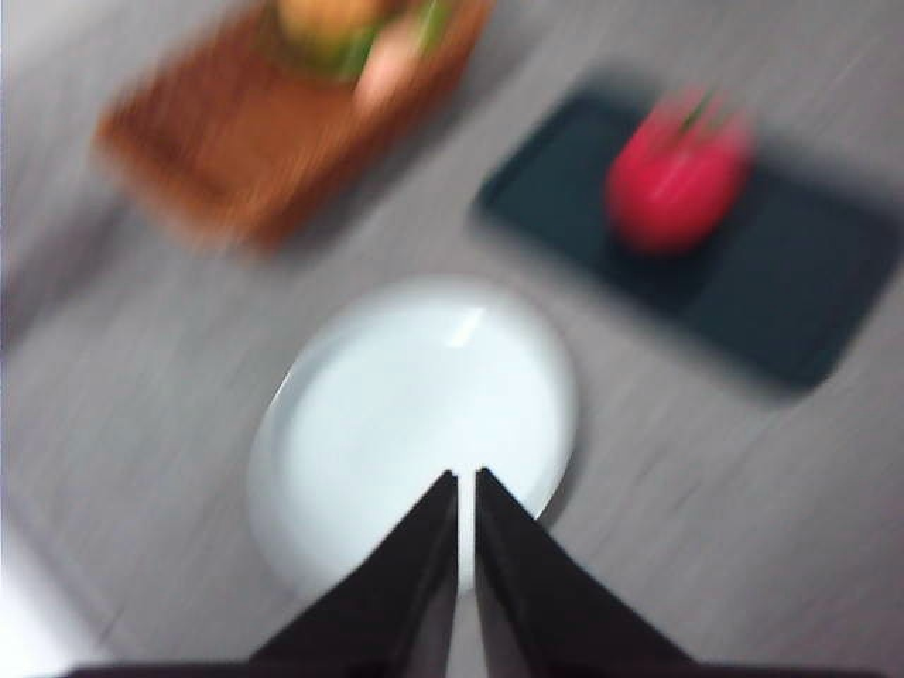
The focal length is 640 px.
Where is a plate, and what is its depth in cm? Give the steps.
Position in the image: (411, 425)
Opposite edges: (254, 443), (575, 428)
Size in the image = sqrt((575 - 254)^2 + (443 - 428)^2) = 321 px
True size: about 19.4 cm
Distance = focal length * true size / size in the image = 640 * 19.4 / 321 = 38.7 cm
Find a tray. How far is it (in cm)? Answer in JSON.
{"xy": [791, 283], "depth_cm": 40.9}
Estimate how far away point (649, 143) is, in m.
0.396
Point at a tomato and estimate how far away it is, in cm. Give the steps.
Position in the image: (677, 178)
Opposite edges: (626, 143), (724, 214)
Size in the image = sqrt((724 - 626)^2 + (214 - 143)^2) = 121 px
True size: about 7.6 cm
Distance = focal length * true size / size in the image = 640 * 7.6 / 121 = 40.2 cm
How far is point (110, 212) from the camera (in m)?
0.544
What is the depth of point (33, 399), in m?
0.454
